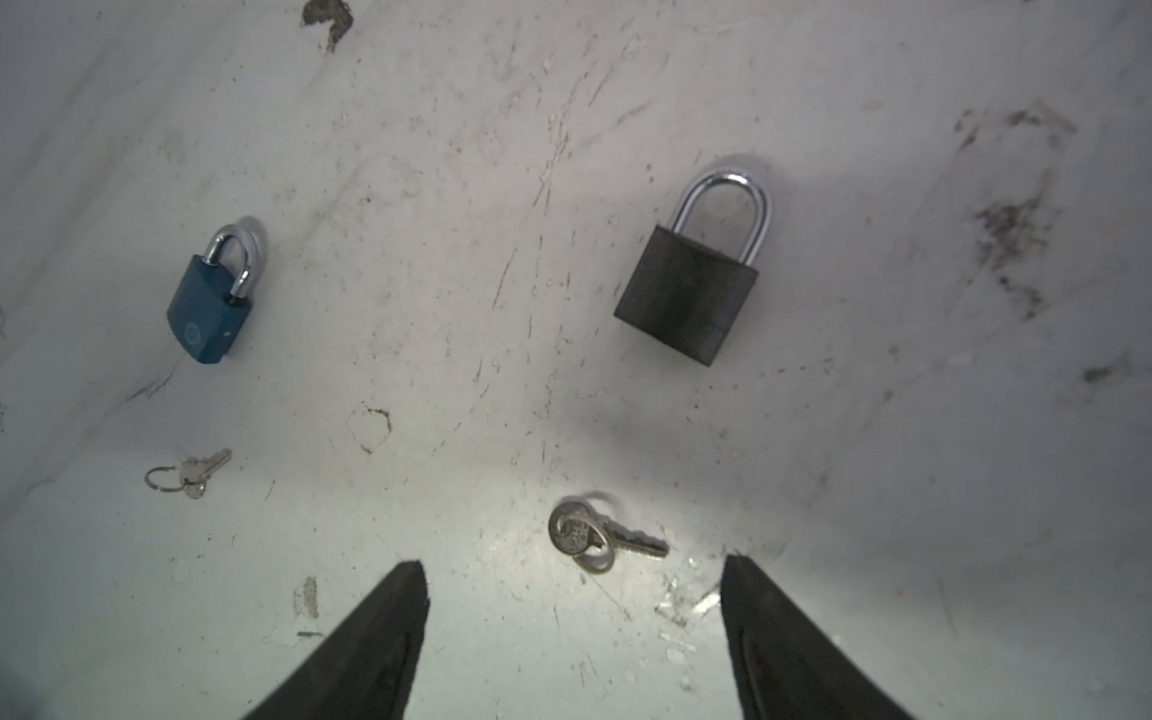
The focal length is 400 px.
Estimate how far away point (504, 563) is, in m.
0.15
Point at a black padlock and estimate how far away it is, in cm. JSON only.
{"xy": [686, 299], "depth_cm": 11.4}
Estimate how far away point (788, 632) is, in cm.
6.9
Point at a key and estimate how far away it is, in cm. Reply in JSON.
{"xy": [576, 533], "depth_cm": 13.6}
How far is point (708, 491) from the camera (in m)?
0.12
